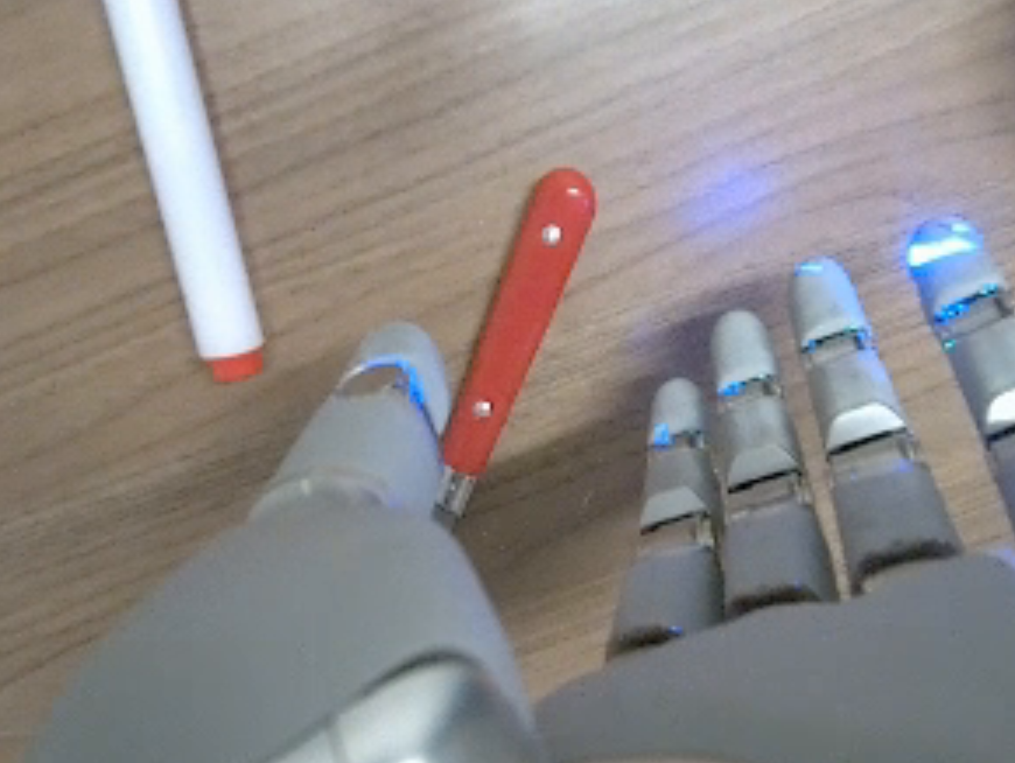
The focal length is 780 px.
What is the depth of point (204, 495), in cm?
23.5
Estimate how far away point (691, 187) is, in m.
0.221
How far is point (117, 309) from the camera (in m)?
0.215
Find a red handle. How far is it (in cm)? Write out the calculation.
Position in the image: (561, 211)
Edges: (463, 473), (575, 172)
Apparent size = √((575 − 463)² + (473 − 172)²) = 321 px
Physical size ≈ 8.5 cm
Distance = focal length × physical size ÷ apparent size = 780 × 8.5 ÷ 321 = 20.7 cm
